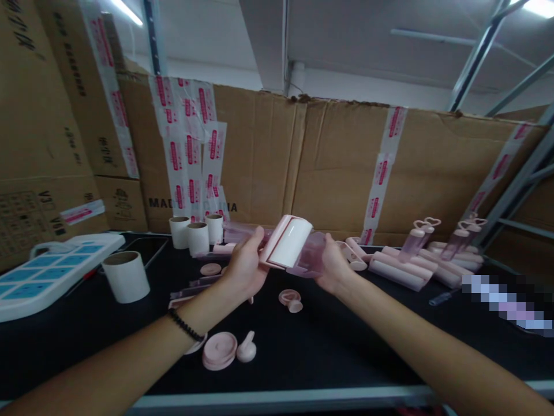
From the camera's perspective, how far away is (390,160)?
48.7 centimetres

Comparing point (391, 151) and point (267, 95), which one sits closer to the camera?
point (267, 95)

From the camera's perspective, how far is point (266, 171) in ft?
1.614

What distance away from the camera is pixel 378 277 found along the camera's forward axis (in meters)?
0.432

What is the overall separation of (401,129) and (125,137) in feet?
2.118

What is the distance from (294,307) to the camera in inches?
11.96

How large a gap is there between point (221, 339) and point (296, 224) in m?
0.232

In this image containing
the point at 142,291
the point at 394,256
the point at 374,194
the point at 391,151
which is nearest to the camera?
the point at 142,291

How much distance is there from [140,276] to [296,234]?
26.3cm

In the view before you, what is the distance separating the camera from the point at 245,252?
0.908 feet

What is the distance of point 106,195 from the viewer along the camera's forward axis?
528 millimetres

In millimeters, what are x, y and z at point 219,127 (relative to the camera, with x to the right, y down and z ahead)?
(-129, -242, 446)

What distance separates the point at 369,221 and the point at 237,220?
404 mm

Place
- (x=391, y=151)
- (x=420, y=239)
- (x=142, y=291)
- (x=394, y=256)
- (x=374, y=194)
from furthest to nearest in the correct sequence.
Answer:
(x=374, y=194)
(x=391, y=151)
(x=394, y=256)
(x=420, y=239)
(x=142, y=291)

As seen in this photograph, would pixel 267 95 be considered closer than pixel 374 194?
Yes

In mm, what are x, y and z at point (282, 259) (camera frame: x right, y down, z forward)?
(9, 110, 297)

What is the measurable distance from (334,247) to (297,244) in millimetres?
63

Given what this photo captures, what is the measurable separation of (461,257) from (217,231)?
65.1 cm

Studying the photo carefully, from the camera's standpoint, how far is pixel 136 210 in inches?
21.39

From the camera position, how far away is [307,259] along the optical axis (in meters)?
0.366

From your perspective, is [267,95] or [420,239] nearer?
[420,239]

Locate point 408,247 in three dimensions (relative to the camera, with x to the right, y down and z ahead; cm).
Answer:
(28.7, 11.3, 38.5)

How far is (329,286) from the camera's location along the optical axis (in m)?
0.271
